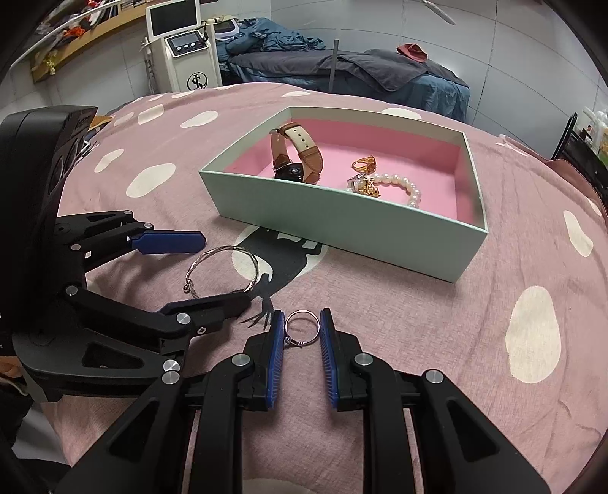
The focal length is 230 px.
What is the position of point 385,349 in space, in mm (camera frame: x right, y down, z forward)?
(43, 49, 111)

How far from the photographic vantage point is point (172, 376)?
2.53 inches

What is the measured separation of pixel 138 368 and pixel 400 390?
96 millimetres

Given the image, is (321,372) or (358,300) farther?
(358,300)

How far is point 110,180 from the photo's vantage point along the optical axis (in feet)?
0.801

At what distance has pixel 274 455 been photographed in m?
0.080

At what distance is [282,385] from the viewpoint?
0.105 meters

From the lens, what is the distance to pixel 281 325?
10.8 cm

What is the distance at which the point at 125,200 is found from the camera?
8.22 inches

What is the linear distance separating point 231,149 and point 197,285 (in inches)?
4.66

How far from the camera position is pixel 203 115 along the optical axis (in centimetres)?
34.8

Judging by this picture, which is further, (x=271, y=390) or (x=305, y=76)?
(x=305, y=76)

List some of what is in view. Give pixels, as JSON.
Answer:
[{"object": "small silver ring", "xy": [302, 328]}]

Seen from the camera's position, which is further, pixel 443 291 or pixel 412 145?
pixel 412 145

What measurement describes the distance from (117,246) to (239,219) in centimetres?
10.1

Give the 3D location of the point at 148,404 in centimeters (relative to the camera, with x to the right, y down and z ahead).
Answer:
(-4.9, 4.7, 5.0)

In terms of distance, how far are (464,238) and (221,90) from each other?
548 millimetres

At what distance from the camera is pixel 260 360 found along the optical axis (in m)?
0.082
